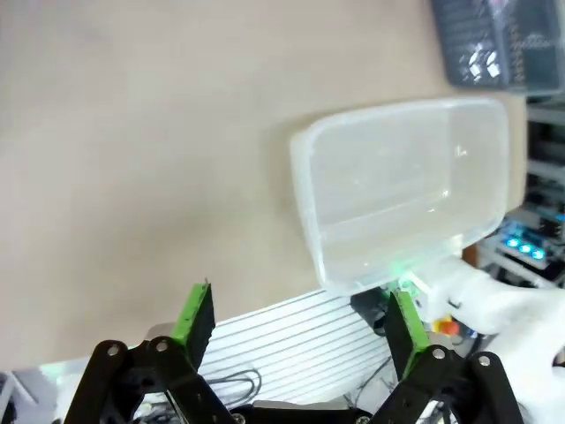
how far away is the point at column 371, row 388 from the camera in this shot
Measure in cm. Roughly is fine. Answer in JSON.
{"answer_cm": 81}
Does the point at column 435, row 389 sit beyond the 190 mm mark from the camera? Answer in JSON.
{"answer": false}
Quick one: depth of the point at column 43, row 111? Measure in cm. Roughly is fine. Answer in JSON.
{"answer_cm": 29}
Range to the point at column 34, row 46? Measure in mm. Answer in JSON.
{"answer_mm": 261}
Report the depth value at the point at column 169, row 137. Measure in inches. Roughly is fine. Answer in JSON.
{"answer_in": 14}
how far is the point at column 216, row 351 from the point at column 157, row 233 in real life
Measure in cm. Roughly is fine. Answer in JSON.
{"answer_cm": 36}
